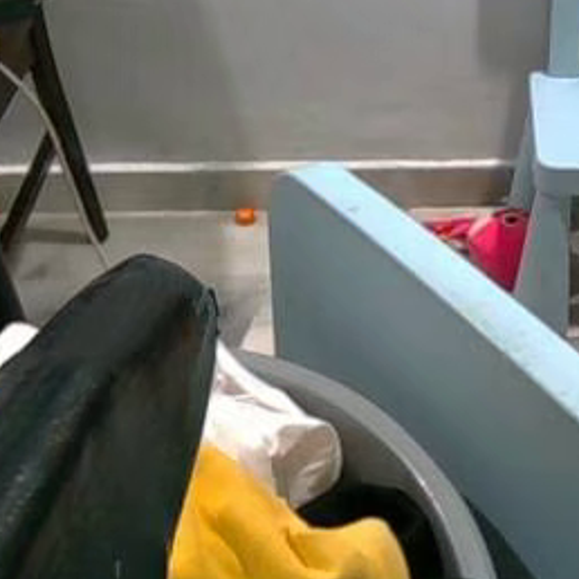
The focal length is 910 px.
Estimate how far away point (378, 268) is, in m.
0.45
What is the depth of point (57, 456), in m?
0.07
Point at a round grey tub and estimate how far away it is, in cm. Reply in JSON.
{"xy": [380, 454], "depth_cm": 42.7}
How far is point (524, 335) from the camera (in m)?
0.40
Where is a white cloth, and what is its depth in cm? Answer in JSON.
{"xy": [256, 425], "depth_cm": 37.6}
